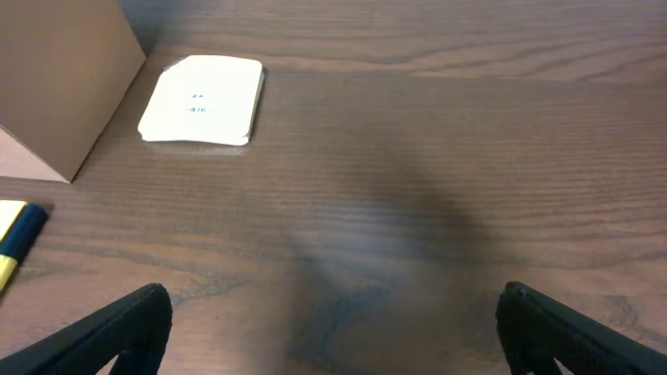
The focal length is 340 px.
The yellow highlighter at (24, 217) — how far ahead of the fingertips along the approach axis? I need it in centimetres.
Something like 10.2 centimetres.
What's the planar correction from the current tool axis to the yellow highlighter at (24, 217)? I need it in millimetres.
Shift 185 millimetres to the left and 30 millimetres down.
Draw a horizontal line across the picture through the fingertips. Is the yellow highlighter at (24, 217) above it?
Yes.
